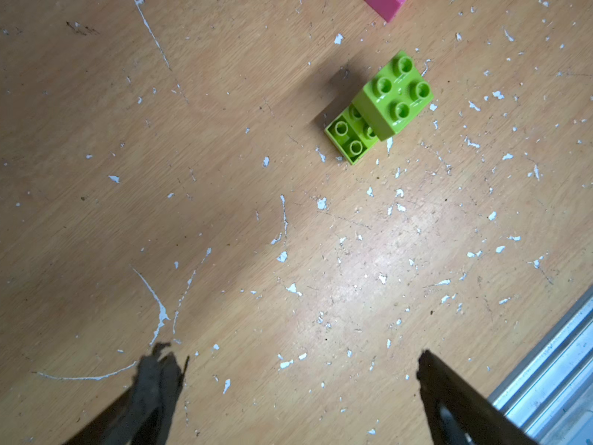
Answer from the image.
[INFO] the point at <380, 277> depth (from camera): 0.21 m.
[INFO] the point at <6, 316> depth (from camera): 0.17 m.
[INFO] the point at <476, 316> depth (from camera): 0.23 m.
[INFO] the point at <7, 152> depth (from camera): 0.17 m.
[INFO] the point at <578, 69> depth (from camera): 0.23 m.
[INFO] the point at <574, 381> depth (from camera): 0.24 m.
